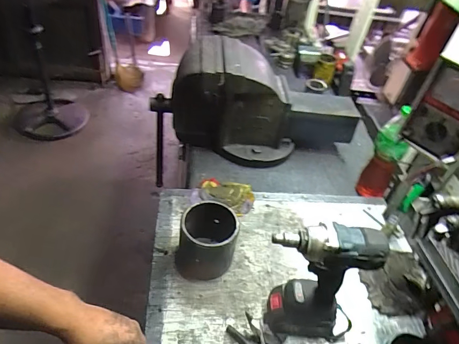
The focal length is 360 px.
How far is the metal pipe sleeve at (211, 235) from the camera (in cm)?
71.8
